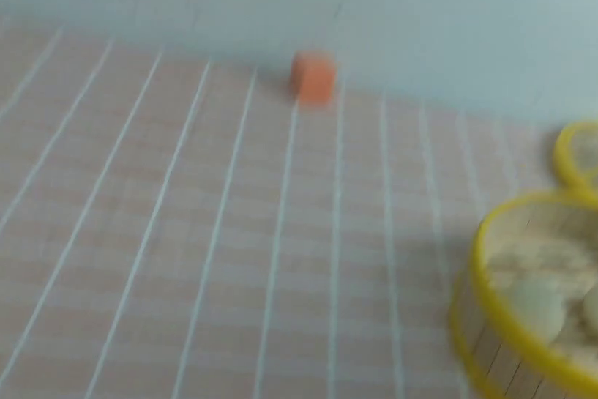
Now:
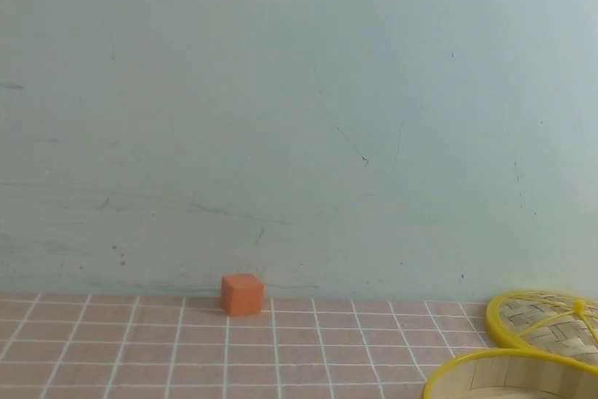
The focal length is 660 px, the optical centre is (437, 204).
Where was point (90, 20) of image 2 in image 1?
out of view
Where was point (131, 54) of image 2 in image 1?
out of view
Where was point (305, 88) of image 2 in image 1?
out of view
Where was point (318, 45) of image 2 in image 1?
out of view
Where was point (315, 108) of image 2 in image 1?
out of view
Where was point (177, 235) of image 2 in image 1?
[248, 11]
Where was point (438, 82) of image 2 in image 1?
out of view
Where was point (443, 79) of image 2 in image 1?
out of view
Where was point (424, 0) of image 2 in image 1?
out of view
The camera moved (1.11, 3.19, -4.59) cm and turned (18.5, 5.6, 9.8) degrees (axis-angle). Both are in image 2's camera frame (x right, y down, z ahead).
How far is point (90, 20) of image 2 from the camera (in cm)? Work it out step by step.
In image 1: out of view, so can't triangulate
Estimated depth ≈ 65.9 cm
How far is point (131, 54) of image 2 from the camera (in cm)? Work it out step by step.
In image 1: out of view, so can't triangulate
Estimated depth ≈ 68.0 cm
